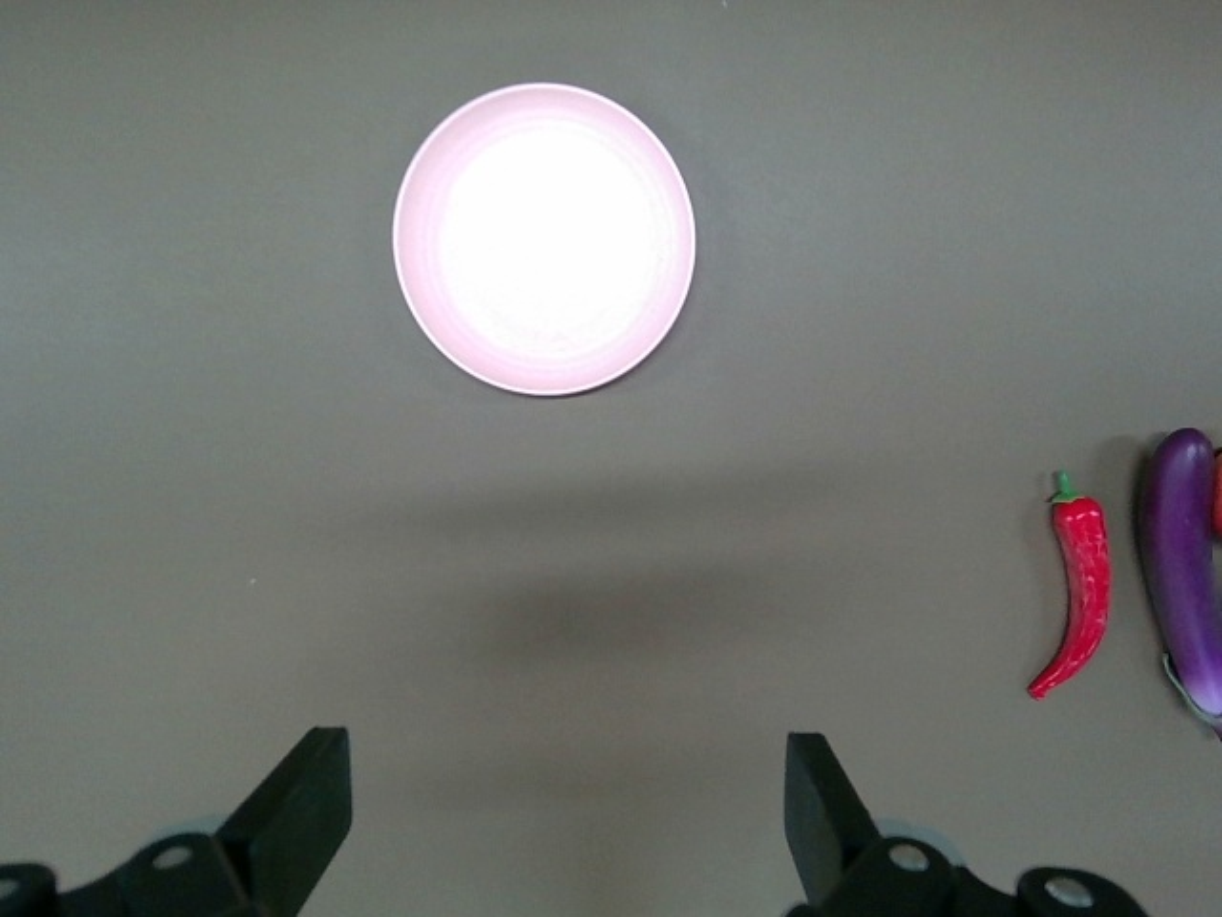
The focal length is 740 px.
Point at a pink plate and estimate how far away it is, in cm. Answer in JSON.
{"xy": [545, 228], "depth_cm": 49.5}
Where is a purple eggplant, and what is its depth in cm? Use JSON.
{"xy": [1177, 488], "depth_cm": 50.5}
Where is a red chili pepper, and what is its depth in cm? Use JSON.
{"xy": [1079, 526], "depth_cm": 51.8}
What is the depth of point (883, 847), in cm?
10.9
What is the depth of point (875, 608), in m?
0.547
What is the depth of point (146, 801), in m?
0.568
